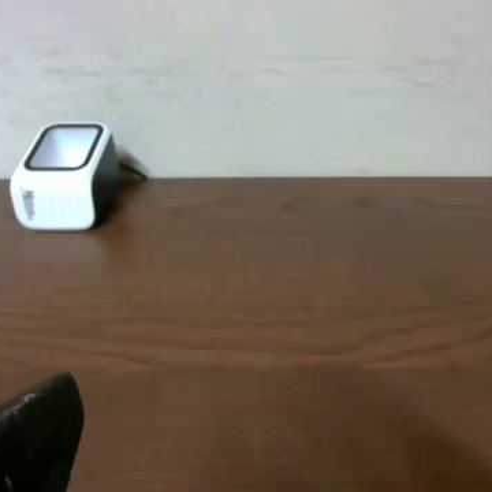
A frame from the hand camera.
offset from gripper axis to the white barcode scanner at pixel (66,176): left 24 cm, down 6 cm
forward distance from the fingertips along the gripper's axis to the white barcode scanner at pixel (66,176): 37 cm
